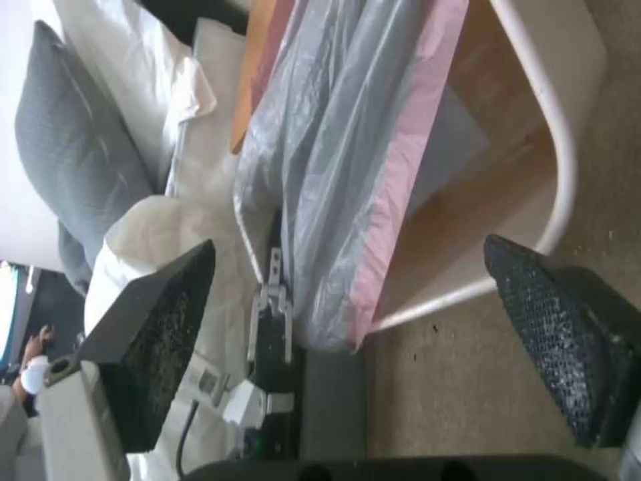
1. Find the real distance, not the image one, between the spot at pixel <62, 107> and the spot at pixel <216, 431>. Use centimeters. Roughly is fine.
58 centimeters.
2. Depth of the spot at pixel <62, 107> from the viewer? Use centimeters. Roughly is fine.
64 centimeters.
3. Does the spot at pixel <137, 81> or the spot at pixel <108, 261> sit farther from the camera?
The spot at pixel <137, 81>.
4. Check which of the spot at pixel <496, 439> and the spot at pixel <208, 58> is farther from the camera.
The spot at pixel <208, 58>.
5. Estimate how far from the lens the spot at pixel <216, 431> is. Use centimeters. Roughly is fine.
42 centimeters.
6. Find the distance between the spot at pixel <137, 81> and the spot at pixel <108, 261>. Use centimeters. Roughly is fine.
38 centimeters.
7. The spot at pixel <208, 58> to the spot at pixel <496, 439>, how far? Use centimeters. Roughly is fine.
78 centimeters.
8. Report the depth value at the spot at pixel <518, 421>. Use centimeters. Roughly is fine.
46 centimeters.
